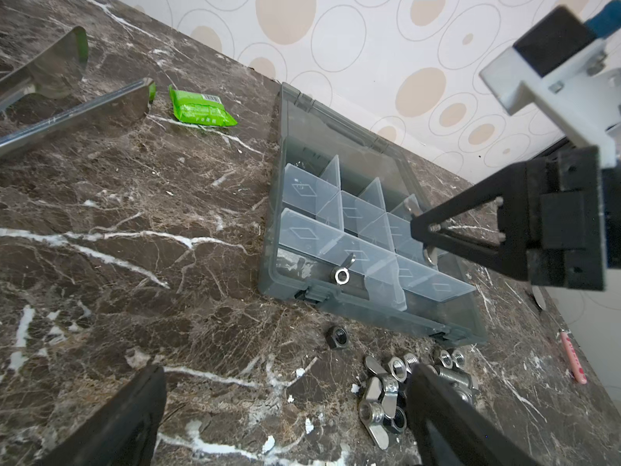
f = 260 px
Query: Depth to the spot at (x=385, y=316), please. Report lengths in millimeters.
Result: Approximately 288 millimeters.
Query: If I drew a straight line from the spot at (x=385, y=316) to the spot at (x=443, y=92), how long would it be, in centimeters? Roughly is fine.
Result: It's about 54 centimeters.
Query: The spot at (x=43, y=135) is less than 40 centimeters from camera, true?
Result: yes
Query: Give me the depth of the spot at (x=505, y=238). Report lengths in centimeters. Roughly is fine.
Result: Approximately 18 centimeters.
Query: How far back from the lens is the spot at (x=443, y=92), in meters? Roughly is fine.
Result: Approximately 0.62 meters.
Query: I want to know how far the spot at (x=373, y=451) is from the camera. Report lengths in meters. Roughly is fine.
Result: Roughly 0.25 meters from the viewpoint.
